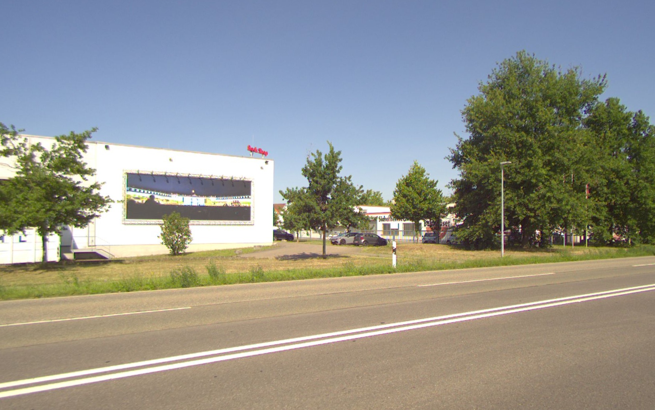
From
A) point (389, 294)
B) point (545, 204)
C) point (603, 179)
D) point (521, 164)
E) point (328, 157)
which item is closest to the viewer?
point (389, 294)

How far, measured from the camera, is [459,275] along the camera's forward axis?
12.0 m

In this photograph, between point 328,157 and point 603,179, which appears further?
point 603,179

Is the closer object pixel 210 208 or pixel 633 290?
pixel 633 290

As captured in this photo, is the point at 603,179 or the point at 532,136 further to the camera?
the point at 603,179

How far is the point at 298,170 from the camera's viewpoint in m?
23.5

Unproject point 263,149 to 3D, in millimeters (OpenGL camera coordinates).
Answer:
(-6836, 5667, -41960)

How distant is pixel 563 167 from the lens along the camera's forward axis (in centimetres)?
2969

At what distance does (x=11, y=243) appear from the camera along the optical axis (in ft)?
82.1

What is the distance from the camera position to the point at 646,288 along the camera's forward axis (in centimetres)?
903

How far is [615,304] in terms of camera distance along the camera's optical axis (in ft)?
23.9

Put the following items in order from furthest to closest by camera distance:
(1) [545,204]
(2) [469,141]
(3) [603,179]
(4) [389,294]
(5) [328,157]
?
(3) [603,179]
(2) [469,141]
(1) [545,204]
(5) [328,157]
(4) [389,294]

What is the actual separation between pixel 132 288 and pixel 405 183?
2951cm

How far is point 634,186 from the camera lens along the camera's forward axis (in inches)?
1460

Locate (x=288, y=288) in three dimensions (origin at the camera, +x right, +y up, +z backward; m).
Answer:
(-0.93, -1.93, -9.29)

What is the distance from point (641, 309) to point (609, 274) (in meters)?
5.68

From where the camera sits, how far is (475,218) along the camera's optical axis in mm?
33968

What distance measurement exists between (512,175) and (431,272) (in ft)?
70.9

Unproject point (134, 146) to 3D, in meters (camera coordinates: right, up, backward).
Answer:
(-16.78, 4.92, -33.71)

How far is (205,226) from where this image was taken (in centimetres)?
3664

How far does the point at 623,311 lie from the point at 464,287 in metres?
3.27

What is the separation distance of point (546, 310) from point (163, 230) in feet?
96.4

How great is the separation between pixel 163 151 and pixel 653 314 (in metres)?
35.4
